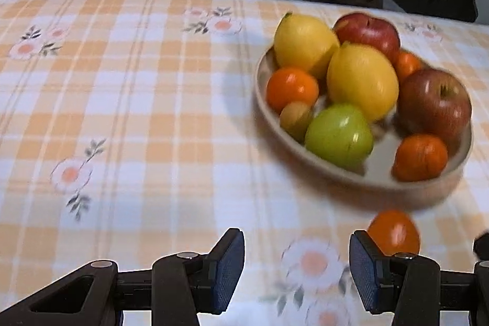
**Question:** Would the right arm have the shorter reach to the green apple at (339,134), if arms stood at the photo's left and right edges?
(a) yes
(b) no
**Answer:** a

**Question:** Printing this photo line by line beginning at the top, would the orange at (289,85) start printing later than the green apple?
(a) yes
(b) no
**Answer:** b

**Question:** If the image is revealed gradually from the bottom up, which of the green apple or the orange at (289,85) appears last?
(a) the green apple
(b) the orange
**Answer:** b

**Question:** If the green apple gets towed away from the middle of the image, which side goes last, right or left?
(a) right
(b) left
**Answer:** b

**Question:** Which side of the photo is the beige plate at (388,128) on, right or left?
(a) right
(b) left
**Answer:** a

